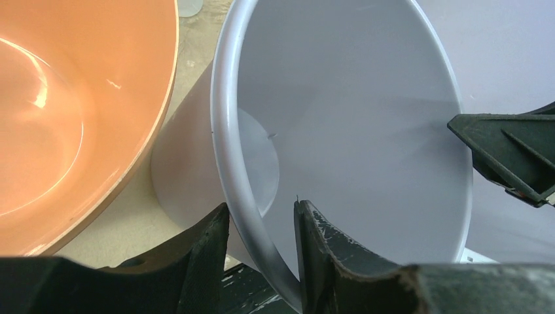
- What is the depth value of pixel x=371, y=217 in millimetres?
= 256
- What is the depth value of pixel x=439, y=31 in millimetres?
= 603
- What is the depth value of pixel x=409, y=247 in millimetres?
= 225
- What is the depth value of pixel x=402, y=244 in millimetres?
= 229
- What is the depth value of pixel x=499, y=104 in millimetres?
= 550
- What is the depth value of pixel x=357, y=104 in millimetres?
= 269
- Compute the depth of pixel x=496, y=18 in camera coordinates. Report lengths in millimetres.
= 527
